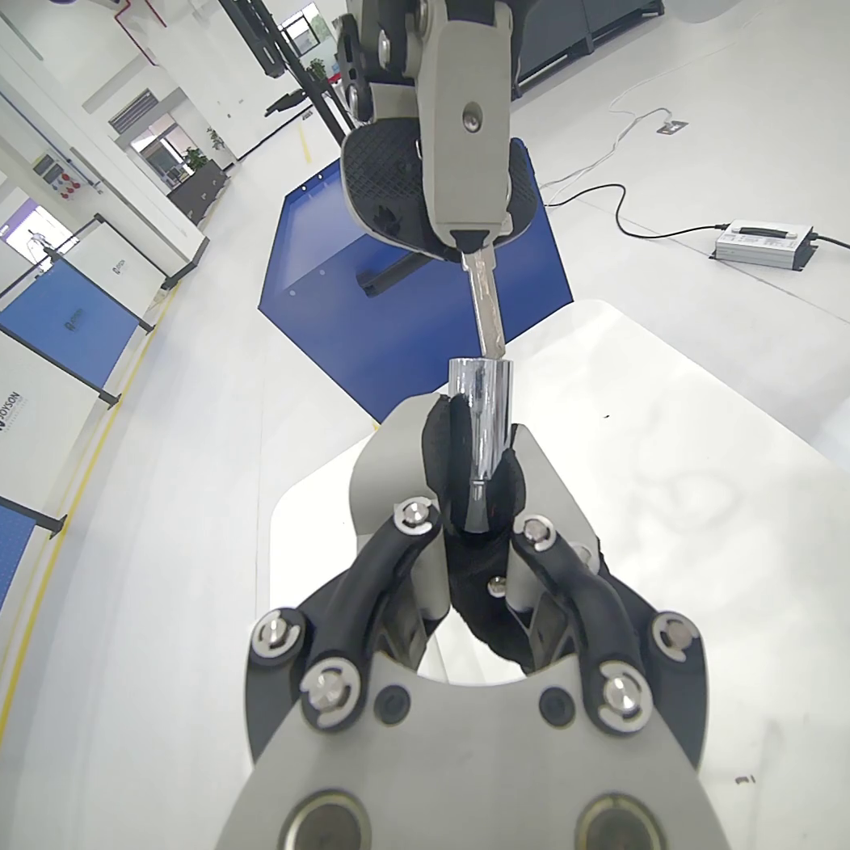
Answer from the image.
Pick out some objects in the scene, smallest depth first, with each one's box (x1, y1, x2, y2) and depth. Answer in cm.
- blue partition panel: [259, 162, 572, 421]; 59.7 cm
- silver power adapter: [712, 220, 816, 271]; 114.0 cm
- dark gray cabinet: [519, 0, 664, 82]; 299.8 cm
- white partition panel: [65, 223, 166, 317]; 417.9 cm
- green potted plant: [184, 147, 208, 172]; 544.0 cm
- dark gray cabinet: [168, 161, 227, 225]; 567.3 cm

